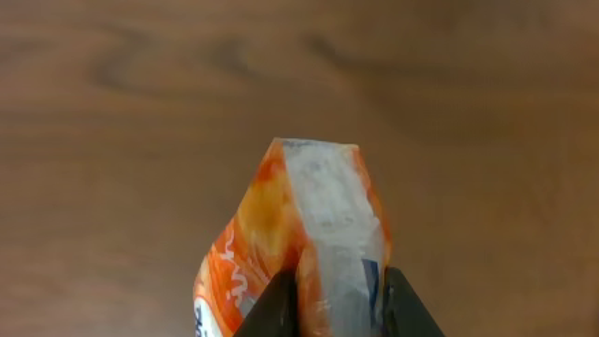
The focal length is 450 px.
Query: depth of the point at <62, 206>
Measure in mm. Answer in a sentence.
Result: From the lens, the point at <62, 206> is about 336 mm away.
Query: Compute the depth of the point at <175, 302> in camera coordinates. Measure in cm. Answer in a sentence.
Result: The z-distance from the camera to the point at <175, 302> is 32.9 cm.
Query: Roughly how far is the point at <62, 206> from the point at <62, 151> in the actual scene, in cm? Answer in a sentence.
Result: The 3D distance between the point at <62, 206> and the point at <62, 151> comes to 4.1 cm.
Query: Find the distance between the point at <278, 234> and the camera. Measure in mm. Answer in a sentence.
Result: The distance between the lens and the point at <278, 234> is 98 mm.
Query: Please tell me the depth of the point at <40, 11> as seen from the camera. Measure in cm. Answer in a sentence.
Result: From the viewpoint of this photo, the point at <40, 11> is 35.7 cm away.
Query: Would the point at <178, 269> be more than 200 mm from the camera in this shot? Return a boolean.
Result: true
